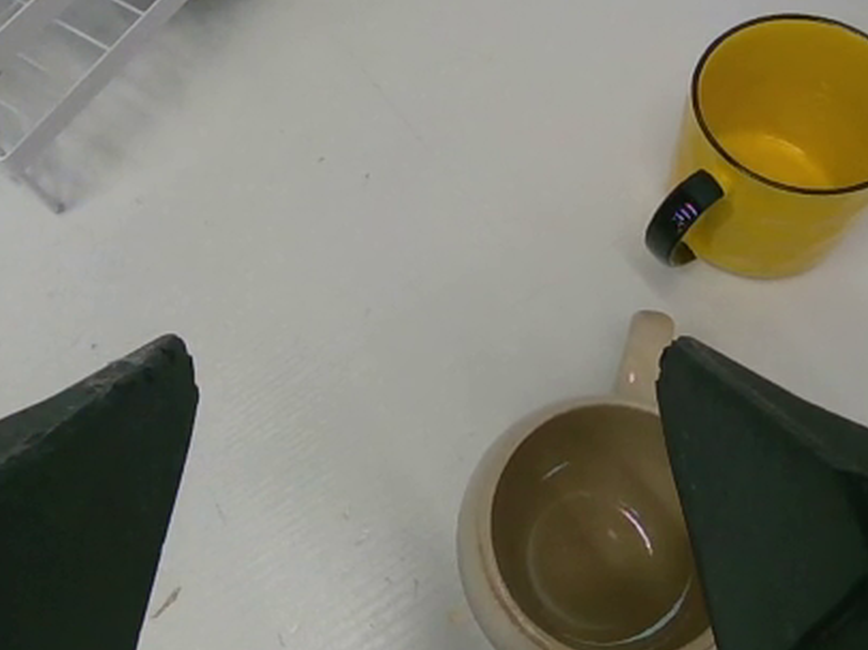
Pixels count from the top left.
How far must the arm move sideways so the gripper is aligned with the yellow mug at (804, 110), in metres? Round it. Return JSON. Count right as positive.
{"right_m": 0.17}
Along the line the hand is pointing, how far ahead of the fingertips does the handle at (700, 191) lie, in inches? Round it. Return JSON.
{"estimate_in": 6}
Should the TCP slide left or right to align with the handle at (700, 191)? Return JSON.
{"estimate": "right"}
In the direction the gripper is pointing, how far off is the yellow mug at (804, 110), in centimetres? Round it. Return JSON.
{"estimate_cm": 21}
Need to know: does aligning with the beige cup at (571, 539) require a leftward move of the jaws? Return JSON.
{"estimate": false}
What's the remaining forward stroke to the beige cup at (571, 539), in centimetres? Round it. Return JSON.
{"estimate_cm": 4}
